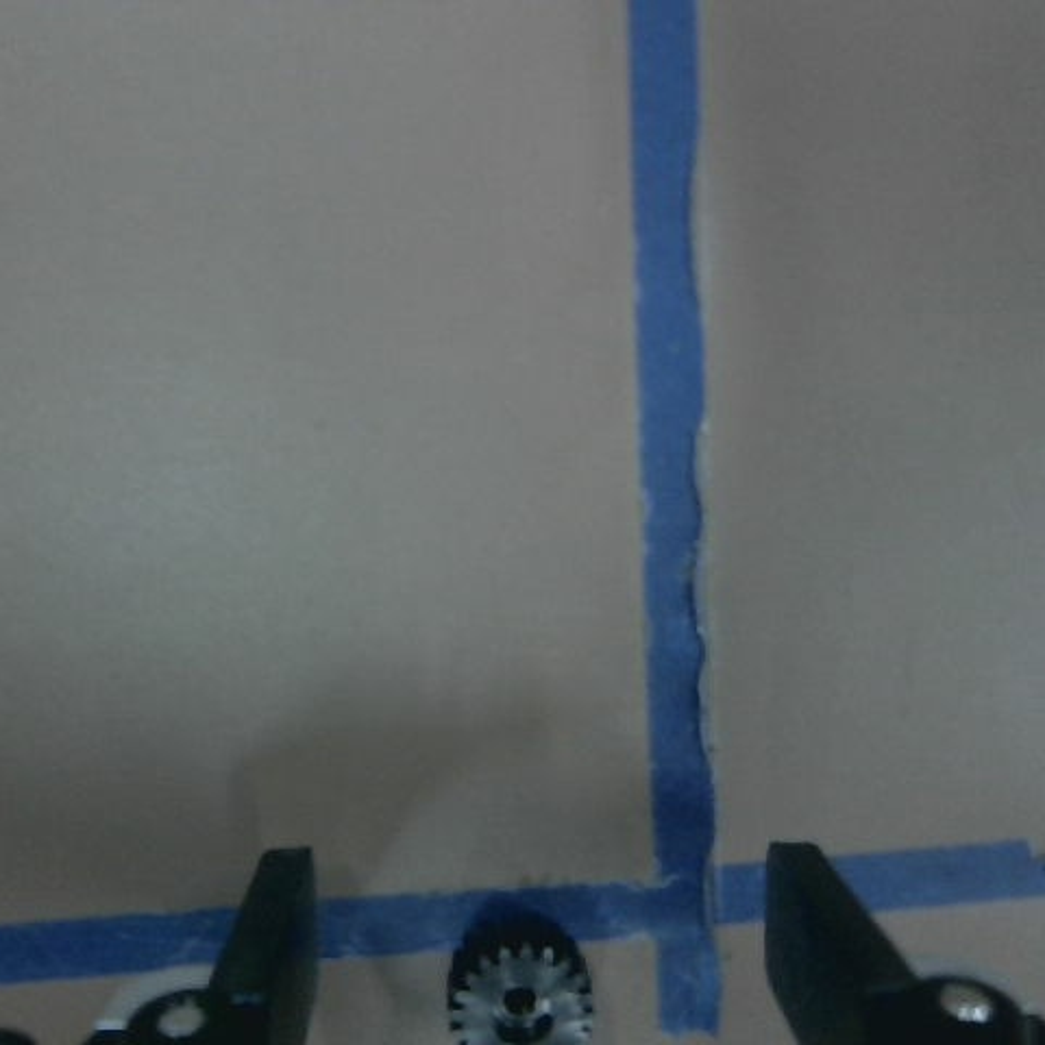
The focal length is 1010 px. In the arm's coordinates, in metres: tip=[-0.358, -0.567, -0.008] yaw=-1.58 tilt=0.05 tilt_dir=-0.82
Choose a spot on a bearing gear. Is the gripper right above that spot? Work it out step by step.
Bearing gear: pixel (517, 1000)
Spot straight below the gripper: (537, 888)
Error right in the picture ≈ -0.004 m
Error up in the picture ≈ -0.015 m
Picture right, in the arm's axes = (cos(yaw), sin(yaw)) = (cos(-1.58), sin(-1.58)) = (-0.009, -1.000)
Picture up, in the arm's axes = (-sin(yaw), cos(yaw)) = (1.000, -0.009)
Move = error right * picture right + error up * picture up = -0.004 * (-0.009, -1.000) + (-0.015) * (1.000, -0.009) = (-0.015, 0.004) m
New position = tip + move = (-0.358, -0.567) + (-0.015, 0.004) = (-0.373, -0.563) m
Distance to move = sqrt((-0.015)^2 + 0.004^2) = 0.016 m
Lined up (within 0.02 m)? 0.016 < 0.02, so yes
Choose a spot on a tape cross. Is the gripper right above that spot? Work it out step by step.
Tape cross: pixel (684, 889)
Spot straight below the gripper: (537, 888)
Error right in the picture ≈ 0.023 m
Error up in the picture ≈ -0.001 m
Picture right, in the arm's axes = (cos(yaw), sin(yaw)) = (cos(-1.58), sin(-1.58)) = (-0.009, -1.000)
Picture up, in the arm's axes = (-sin(yaw), cos(yaw)) = (1.000, -0.009)
Move = error right * picture right + error up * picture up = 0.023 * (-0.009, -1.000) + (-0.001) * (1.000, -0.009) = (-0.001, -0.023) m
New position = tip + move = (-0.358, -0.567) + (-0.001, -0.023) = (-0.359, -0.590) m
Distance to move = sqrt((-0.001)^2 + (-0.023)^2) = 0.023 m
Lined up (within 0.02 m)? 0.023 >= 0.02, so no
